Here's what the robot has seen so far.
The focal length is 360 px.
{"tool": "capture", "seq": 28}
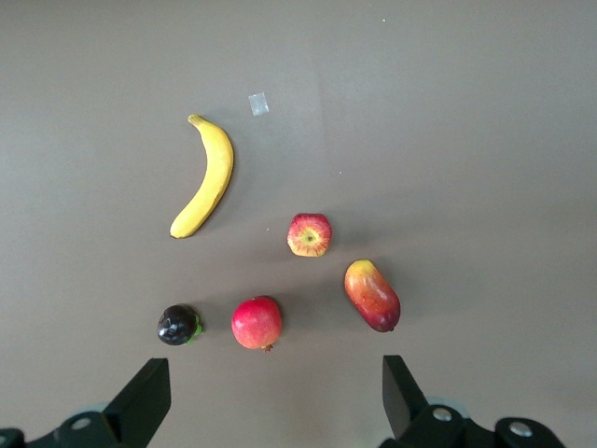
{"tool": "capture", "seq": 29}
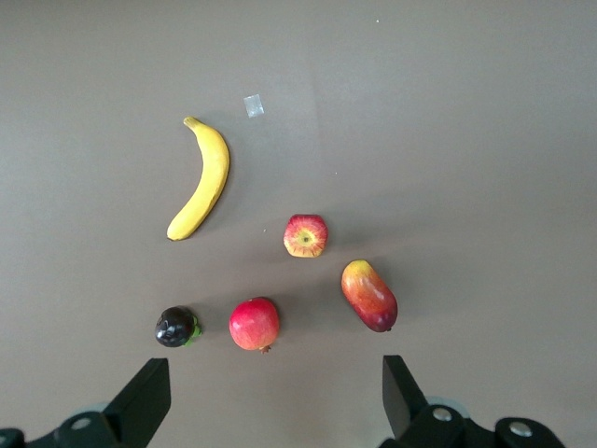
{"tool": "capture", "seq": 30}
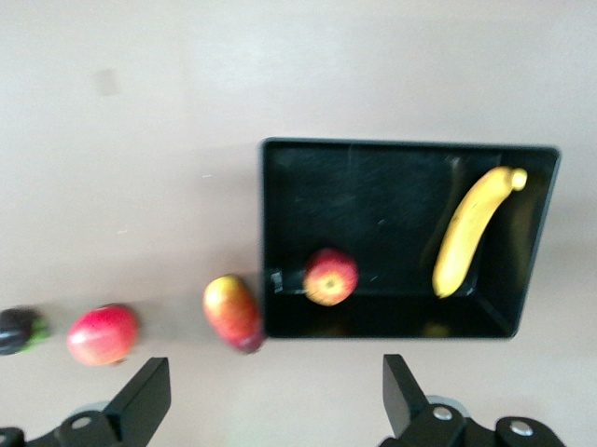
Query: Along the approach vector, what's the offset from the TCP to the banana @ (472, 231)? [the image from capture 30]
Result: 31.5 centimetres.
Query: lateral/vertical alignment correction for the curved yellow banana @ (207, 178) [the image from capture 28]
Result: Left 12.9 centimetres, up 10.2 centimetres.
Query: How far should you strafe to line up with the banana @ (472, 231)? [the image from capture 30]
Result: Right 23.6 centimetres.
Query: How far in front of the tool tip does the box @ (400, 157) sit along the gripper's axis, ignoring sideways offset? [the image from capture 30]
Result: 32.2 centimetres.
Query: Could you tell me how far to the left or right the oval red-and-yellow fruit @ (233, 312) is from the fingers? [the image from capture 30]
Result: Left 8.2 centimetres.
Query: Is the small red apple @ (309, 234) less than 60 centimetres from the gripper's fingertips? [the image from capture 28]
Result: Yes.
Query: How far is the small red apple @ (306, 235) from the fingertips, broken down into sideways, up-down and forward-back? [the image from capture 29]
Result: Right 1.7 centimetres, up 2.0 centimetres, forward 35.6 centimetres.
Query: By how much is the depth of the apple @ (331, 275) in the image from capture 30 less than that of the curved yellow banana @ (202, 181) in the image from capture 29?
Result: 7.8 centimetres.
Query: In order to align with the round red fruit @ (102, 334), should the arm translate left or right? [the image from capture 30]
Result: Left.
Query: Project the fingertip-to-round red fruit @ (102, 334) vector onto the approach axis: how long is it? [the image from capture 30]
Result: 30.4 centimetres.
